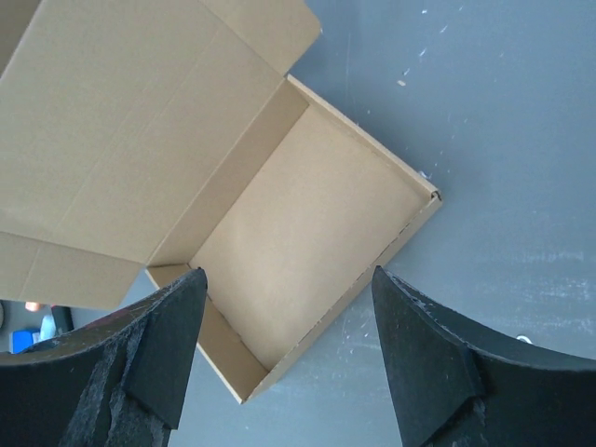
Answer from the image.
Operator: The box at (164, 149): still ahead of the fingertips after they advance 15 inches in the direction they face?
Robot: No
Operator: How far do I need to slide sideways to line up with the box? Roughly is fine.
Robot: 5 inches left
